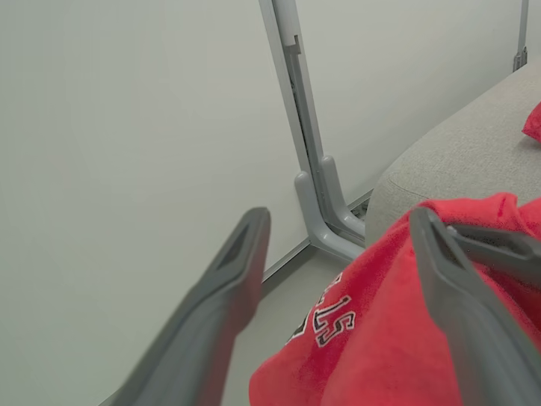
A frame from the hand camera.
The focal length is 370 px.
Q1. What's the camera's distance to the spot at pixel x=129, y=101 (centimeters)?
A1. Somewhere near 56.1 centimeters.

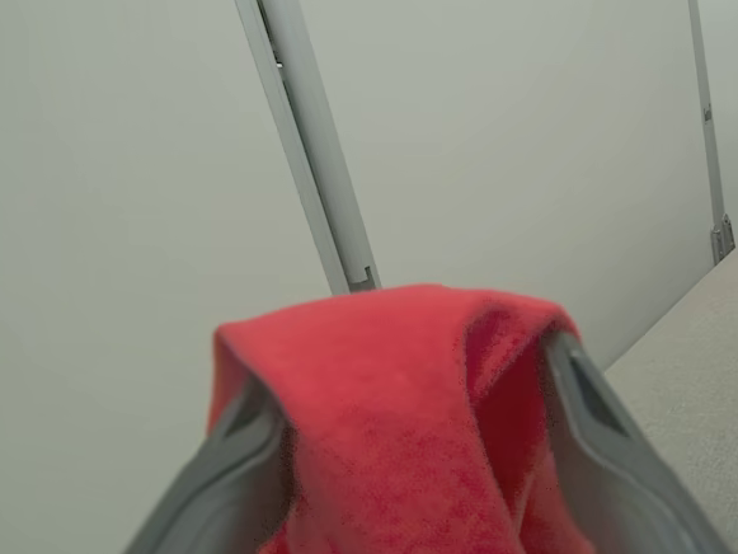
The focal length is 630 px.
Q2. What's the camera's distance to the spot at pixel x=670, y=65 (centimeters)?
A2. Somewhere near 124.0 centimeters.

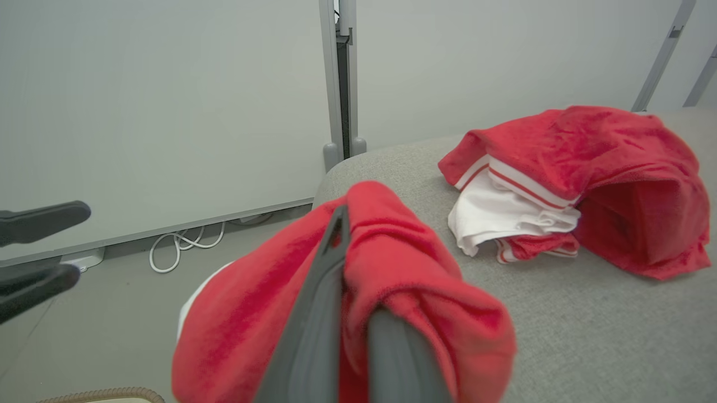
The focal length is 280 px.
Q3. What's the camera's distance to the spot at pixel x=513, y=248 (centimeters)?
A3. Somewhere near 21.1 centimeters.

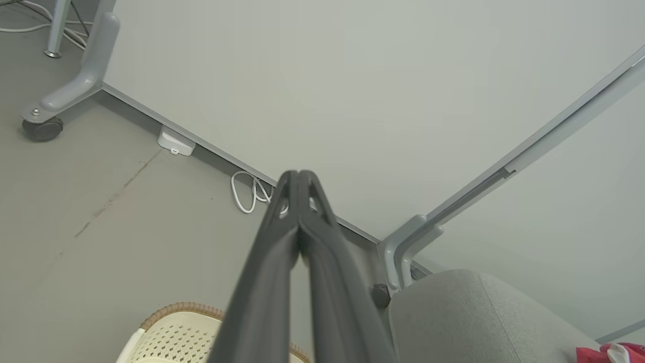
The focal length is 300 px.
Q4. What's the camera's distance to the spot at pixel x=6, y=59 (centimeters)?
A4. Somewhere near 62.1 centimeters.

